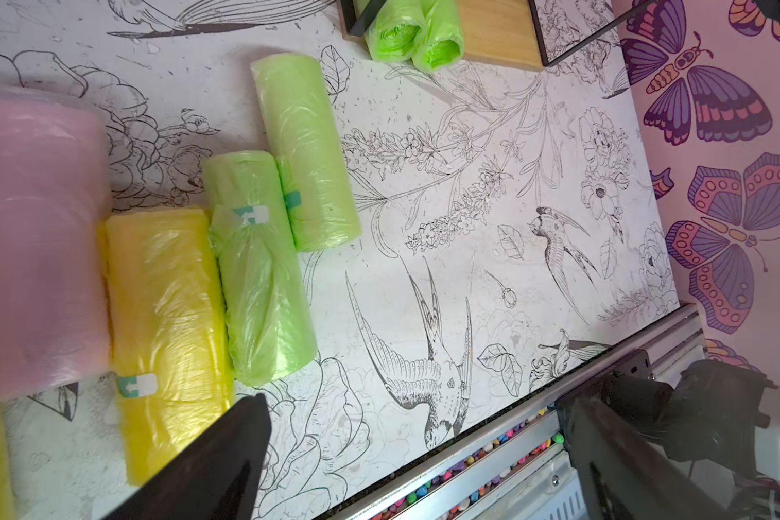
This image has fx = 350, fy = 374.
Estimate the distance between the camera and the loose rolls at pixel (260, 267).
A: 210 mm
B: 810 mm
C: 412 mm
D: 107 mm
A
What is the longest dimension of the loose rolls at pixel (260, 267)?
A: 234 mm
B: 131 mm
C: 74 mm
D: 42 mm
B
